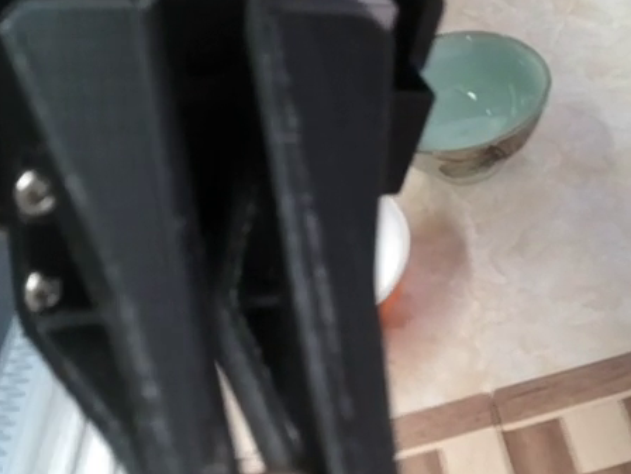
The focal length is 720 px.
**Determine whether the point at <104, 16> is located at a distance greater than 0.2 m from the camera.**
No

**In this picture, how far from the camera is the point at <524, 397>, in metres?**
0.338 m, roughly.

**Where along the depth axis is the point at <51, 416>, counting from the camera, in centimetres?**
Its depth is about 43.7 cm.

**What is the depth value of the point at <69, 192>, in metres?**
The point at <69, 192> sits about 0.079 m away.

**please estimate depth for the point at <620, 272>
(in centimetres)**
I'd say 39.7 cm.

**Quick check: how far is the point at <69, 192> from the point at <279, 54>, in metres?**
Best guess: 0.035 m.

